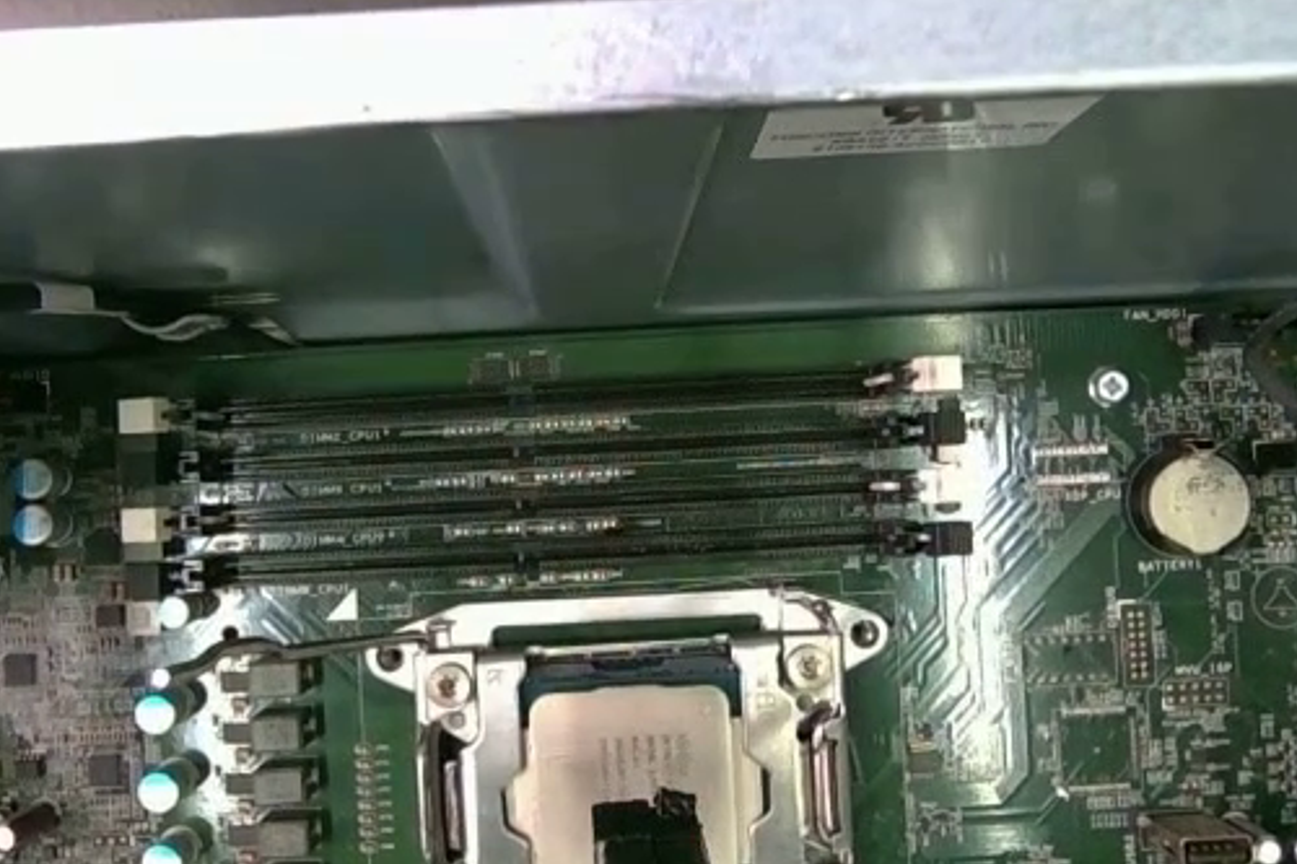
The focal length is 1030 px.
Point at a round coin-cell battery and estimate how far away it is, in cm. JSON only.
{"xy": [1191, 499], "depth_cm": 19.9}
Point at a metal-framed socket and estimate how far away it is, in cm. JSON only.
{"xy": [439, 771], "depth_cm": 20.1}
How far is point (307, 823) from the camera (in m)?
0.198
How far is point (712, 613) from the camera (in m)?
0.202
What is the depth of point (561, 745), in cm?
19.6
